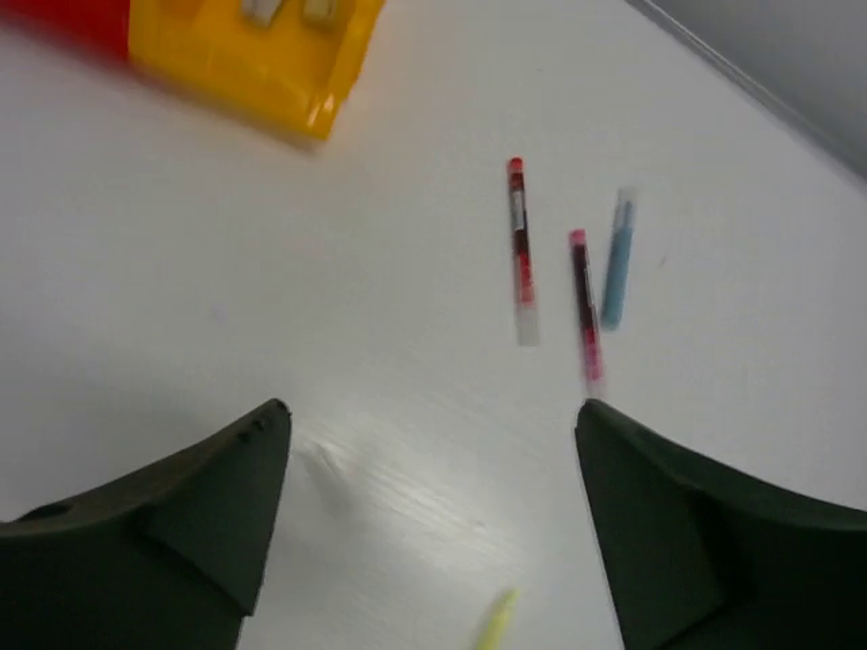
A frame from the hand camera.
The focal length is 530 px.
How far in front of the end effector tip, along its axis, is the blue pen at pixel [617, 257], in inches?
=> around 8.3in
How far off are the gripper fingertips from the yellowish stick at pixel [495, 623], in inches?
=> around 8.4in
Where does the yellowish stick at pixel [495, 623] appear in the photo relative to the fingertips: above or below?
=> below
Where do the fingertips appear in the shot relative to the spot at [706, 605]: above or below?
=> above
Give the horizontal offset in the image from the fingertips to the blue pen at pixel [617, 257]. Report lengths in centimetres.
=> 13.1cm to the right
